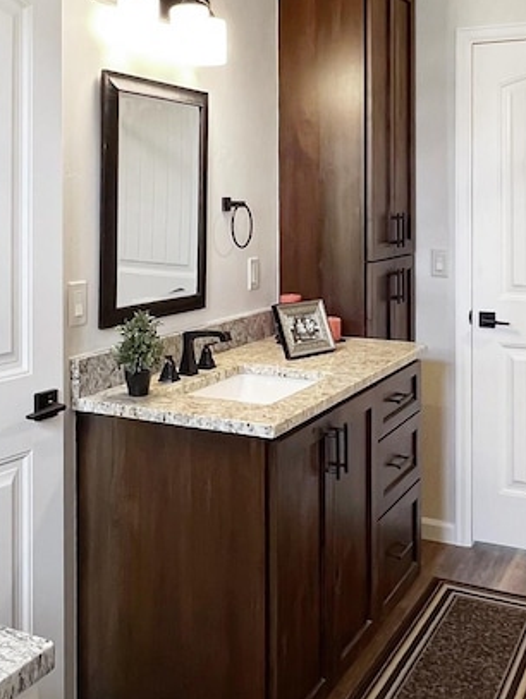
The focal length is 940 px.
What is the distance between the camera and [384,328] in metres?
3.80

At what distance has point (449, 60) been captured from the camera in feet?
13.2

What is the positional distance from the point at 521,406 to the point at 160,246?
186 centimetres

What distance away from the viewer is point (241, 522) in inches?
90.7

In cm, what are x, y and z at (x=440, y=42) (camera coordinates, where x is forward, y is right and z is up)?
(403, 73, 125)

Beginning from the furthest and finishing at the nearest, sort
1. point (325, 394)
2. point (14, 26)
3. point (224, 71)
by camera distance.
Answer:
1. point (224, 71)
2. point (325, 394)
3. point (14, 26)

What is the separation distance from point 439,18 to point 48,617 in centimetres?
292

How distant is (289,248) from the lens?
3.71 m

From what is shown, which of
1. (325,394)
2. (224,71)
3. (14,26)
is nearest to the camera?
(14,26)

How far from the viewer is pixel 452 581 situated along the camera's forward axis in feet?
12.0

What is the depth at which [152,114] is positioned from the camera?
9.29 feet

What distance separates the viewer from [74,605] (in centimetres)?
254

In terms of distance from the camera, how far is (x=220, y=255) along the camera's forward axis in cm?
331

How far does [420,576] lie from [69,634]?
5.53 feet

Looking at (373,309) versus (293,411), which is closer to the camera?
(293,411)

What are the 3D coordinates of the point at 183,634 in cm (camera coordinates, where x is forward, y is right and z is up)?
(240, -21, -74)

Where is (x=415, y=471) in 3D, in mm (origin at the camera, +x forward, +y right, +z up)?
(3537, 576, -464)

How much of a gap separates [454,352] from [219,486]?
6.61 ft

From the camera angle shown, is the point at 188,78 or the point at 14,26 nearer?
the point at 14,26

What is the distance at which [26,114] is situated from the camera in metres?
2.24

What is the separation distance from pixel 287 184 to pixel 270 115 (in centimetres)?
26

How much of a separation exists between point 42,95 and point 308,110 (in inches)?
61.7
